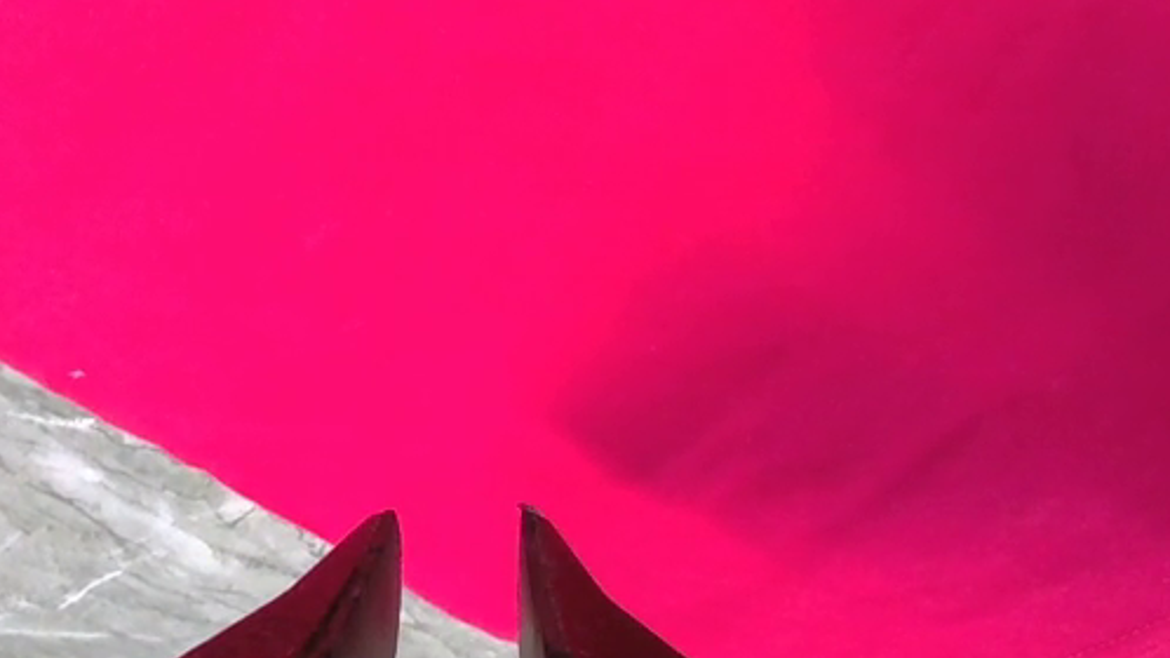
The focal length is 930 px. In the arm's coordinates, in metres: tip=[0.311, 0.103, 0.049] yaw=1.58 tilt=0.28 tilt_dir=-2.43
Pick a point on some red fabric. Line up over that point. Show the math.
Red fabric: pixel (748, 219)
Spot straight below the gripper: (496, 404)
Gap right in the image ≈ 0.039 m
Gap up in the image ≈ 0.042 m
Image right, in the arm's axes = (cos(yaw), sin(yaw)) = (cos(1.58), sin(1.58)) = (-0.009, 1.000)
Image up, in the arm's axes = (-sin(yaw), cos(yaw)) = (-1.000, -0.009)
Move = gap right × image right + gap up × image up = 0.039 × (-0.009, 1.000) + 0.042 × (-1.000, -0.009) = (-0.042, 0.039) m
New position = tip + move = (0.311, 0.103) + (-0.042, 0.039) = (0.269, 0.142) m
Length of the move = √((-0.042)² + 0.039²) = 0.057 m
Lined up before moving (within 0.02 m)? 0.057 ≥ 0.02, so no
